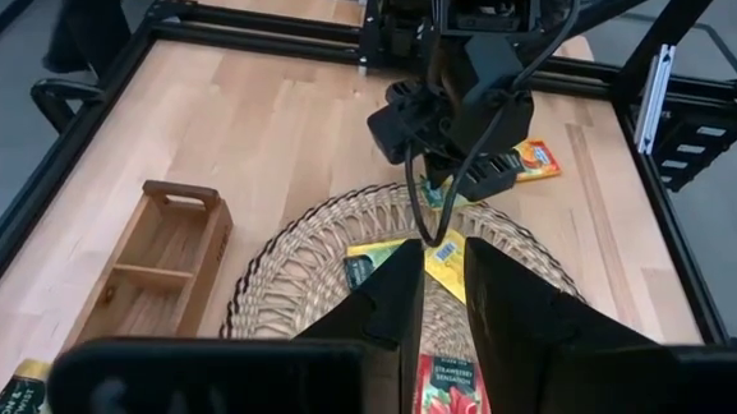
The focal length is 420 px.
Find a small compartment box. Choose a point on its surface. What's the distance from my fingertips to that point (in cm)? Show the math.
Where the fingertips would meet: at (432, 260), depth ≈ 11.0 cm
Small compartment box: at (148, 298), depth ≈ 38.4 cm
Ahead = object depth − fingertip depth = 38.4 − 11.0 = 27.4 cm
Right of the fingertips ≈ -24.0 cm
Down from the fingertips ≈ 8.4 cm
Total distance = √(ahead² + right² + down²) = √(27.4² + (-24.0)² + 8.4²) = 37.4 cm
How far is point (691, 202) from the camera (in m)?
1.678
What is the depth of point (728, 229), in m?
1.615
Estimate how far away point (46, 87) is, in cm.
48.2
